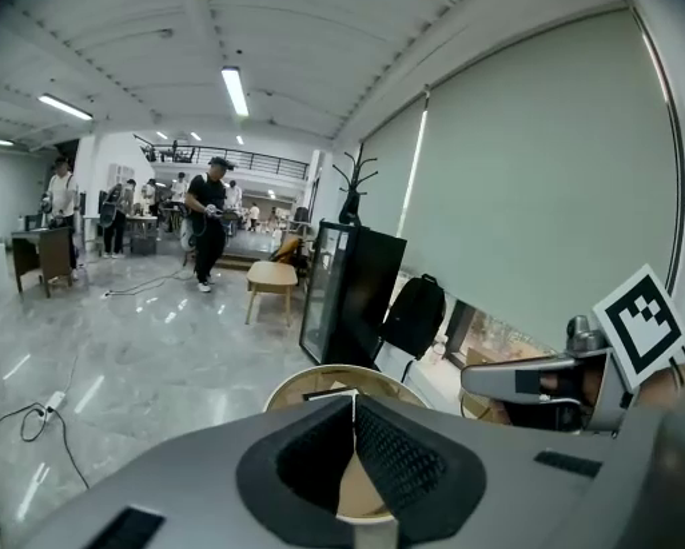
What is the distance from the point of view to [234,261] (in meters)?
3.776

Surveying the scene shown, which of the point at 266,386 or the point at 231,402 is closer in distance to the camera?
the point at 231,402

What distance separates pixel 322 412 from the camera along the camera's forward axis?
8.2cm

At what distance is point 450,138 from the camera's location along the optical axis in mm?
1320

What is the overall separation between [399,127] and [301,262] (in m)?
2.517

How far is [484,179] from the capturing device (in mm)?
1038

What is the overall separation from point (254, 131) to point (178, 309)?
3625 mm

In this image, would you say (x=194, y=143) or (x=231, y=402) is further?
(x=194, y=143)

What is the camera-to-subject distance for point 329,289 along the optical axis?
4.549ft

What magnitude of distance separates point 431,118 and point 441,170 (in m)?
0.658

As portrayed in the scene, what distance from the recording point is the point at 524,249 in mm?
782

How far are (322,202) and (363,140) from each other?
152.5cm

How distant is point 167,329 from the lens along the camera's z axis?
150.3cm

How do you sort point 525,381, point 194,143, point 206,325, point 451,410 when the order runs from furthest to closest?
point 194,143, point 206,325, point 451,410, point 525,381

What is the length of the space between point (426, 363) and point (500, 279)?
646 mm

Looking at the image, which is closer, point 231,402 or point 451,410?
point 451,410

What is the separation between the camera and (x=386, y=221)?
2084mm

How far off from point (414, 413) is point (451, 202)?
1514 millimetres

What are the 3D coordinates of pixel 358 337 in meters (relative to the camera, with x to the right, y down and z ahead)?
(0.117, 0.464, 1.442)

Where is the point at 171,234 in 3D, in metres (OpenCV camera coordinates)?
(-3.833, -0.969, 3.823)

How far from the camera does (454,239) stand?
122.2 centimetres

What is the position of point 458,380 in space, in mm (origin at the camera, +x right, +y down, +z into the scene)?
(681, 612, 983)

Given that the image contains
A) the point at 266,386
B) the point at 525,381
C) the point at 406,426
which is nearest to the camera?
the point at 406,426
